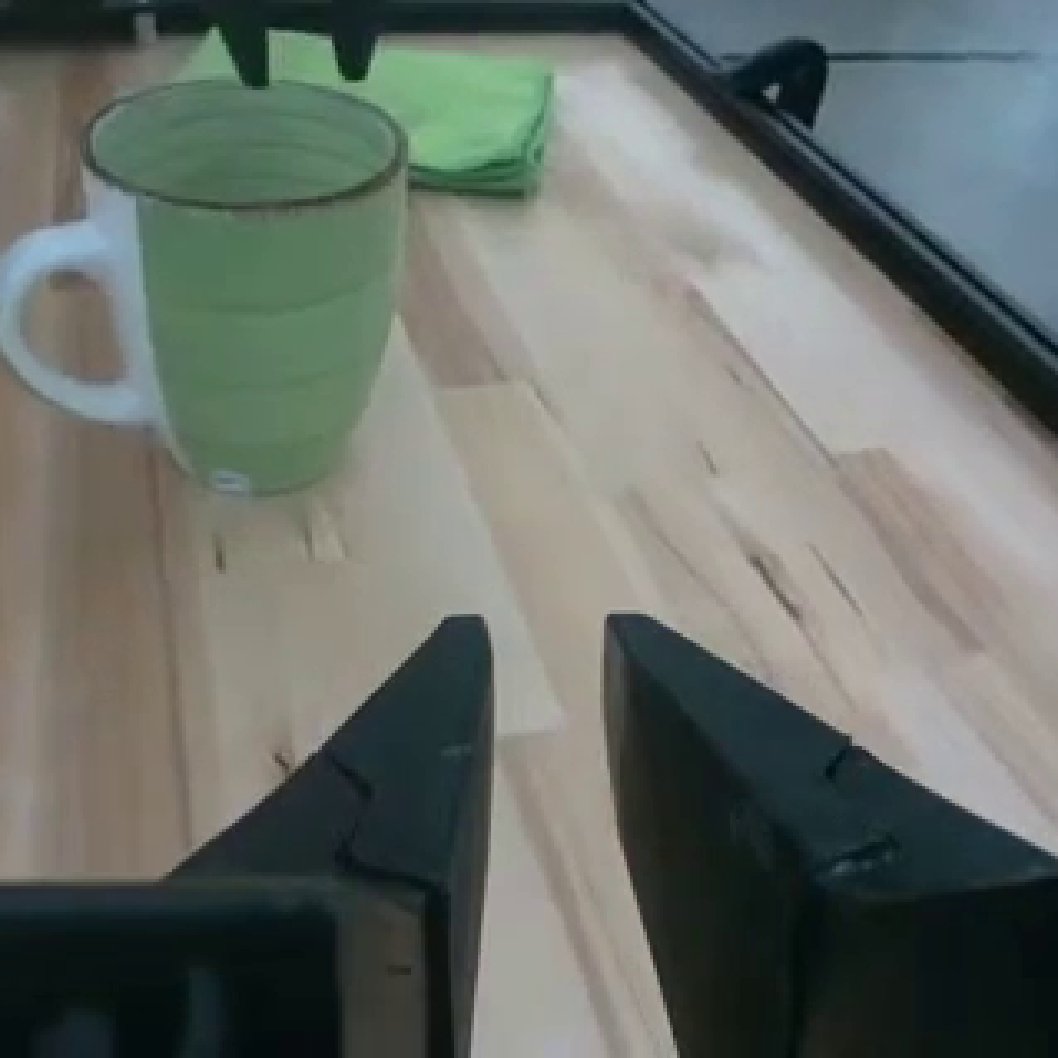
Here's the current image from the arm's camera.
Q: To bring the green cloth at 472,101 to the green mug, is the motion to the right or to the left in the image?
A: Left
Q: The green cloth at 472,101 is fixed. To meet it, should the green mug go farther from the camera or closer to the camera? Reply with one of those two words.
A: Farther
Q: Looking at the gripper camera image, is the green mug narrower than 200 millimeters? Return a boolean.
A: True
